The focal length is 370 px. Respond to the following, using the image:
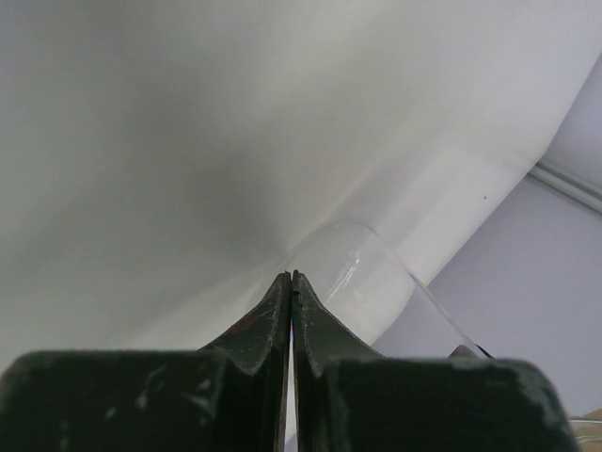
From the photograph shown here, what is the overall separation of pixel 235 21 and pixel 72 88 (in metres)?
0.035

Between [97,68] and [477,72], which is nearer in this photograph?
[97,68]

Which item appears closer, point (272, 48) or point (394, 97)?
point (272, 48)

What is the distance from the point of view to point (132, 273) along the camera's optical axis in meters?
0.102

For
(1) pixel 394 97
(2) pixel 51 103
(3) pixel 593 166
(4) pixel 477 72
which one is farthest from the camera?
(3) pixel 593 166

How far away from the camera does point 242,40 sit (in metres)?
0.081

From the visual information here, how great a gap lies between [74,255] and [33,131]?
0.032 m

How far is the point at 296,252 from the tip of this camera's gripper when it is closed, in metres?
0.017

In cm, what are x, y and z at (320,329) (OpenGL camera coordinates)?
(0.5, -2.4, -8.8)

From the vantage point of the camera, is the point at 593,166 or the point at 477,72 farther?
the point at 593,166

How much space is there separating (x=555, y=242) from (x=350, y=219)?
513 mm

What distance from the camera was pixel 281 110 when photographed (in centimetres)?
10.4

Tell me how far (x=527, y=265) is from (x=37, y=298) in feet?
2.020

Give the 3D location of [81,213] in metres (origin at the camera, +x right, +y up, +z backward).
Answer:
(-0.048, 0.003, -0.080)

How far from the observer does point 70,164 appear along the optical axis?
2.81 inches

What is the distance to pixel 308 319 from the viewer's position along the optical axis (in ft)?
0.306

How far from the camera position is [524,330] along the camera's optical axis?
52.2 centimetres

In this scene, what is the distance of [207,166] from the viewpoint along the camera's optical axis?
9.7cm

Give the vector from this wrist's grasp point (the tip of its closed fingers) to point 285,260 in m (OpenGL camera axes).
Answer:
(-0.003, 0.007, -0.011)

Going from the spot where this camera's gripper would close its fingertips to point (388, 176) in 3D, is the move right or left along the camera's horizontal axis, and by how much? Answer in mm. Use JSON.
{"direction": "right", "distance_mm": 47}

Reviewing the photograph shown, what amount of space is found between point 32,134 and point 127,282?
0.165 feet

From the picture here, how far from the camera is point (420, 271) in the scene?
0.416 meters

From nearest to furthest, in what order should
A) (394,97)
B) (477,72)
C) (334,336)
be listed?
(334,336), (394,97), (477,72)

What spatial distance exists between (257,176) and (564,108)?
486mm

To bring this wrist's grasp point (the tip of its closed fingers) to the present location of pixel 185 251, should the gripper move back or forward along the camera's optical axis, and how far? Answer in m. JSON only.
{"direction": "back", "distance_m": 0.037}

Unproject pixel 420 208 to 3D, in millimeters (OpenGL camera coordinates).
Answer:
(84, 14, -259)

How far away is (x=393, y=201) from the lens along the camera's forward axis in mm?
212
